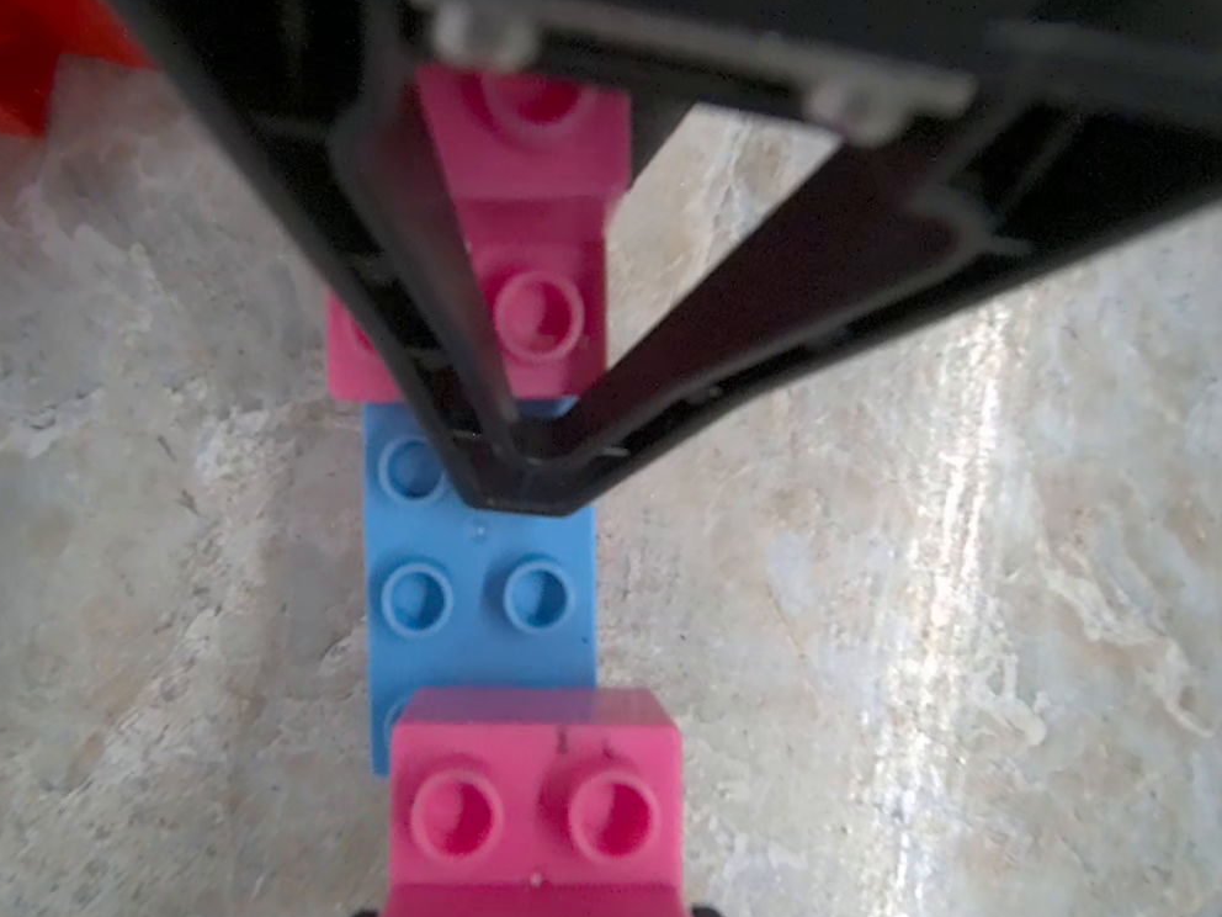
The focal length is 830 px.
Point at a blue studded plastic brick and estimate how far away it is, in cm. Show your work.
Location: (473, 578)
Edges: (367, 590), (593, 582)
Apparent size = sqrt((593 - 367)^2 + (590 - 582)^2) = 226 px
True size: about 3.1 cm
Distance = focal length * true size / apparent size = 830 * 3.1 / 226 = 11.4 cm
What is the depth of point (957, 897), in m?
0.151
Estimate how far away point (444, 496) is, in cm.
11.1
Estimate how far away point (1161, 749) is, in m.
0.152
